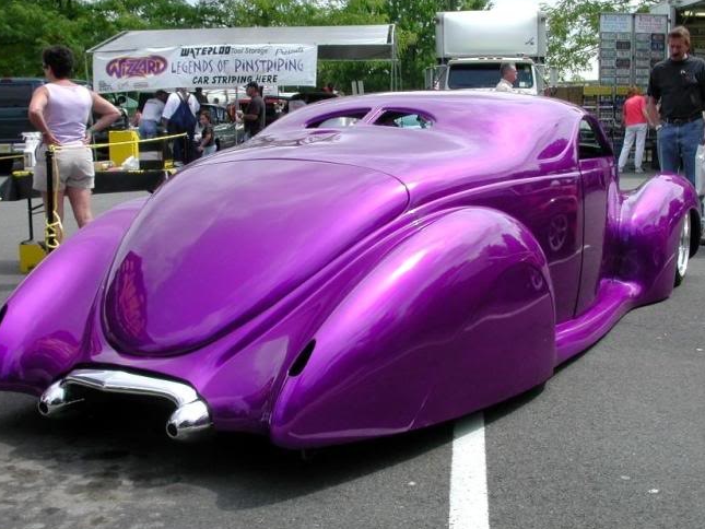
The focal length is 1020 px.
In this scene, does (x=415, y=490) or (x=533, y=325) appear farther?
(x=533, y=325)

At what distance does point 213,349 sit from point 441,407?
34.1 inches

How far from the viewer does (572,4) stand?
3603 cm

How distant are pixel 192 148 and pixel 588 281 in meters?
11.3

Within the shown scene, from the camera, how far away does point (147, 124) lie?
1917 centimetres

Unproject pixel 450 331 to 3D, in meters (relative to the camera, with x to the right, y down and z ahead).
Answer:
(0.36, 0.25, 3.76)

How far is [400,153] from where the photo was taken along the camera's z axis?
178 inches

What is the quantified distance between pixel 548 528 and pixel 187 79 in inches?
745

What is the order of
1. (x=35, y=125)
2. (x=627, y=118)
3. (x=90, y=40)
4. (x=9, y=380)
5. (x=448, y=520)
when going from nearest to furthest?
1. (x=448, y=520)
2. (x=9, y=380)
3. (x=35, y=125)
4. (x=627, y=118)
5. (x=90, y=40)

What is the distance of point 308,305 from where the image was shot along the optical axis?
3.69 m

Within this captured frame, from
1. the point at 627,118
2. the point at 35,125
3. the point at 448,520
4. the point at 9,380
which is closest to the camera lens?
the point at 448,520

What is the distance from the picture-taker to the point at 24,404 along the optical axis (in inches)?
179

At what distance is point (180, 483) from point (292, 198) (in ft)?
4.00

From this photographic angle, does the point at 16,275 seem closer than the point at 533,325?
No

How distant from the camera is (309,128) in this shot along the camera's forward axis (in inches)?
217

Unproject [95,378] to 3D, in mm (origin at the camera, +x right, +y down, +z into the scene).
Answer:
(-938, 417, 3744)

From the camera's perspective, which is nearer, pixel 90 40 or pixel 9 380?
pixel 9 380

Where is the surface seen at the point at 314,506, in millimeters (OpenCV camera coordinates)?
(-127, 802, 3374)

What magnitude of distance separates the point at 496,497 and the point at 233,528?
0.90 m

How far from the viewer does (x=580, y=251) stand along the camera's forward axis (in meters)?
5.13

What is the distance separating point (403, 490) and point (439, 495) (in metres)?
0.13

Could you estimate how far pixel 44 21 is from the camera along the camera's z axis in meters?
38.5

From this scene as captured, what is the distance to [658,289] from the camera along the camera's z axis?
6322 mm
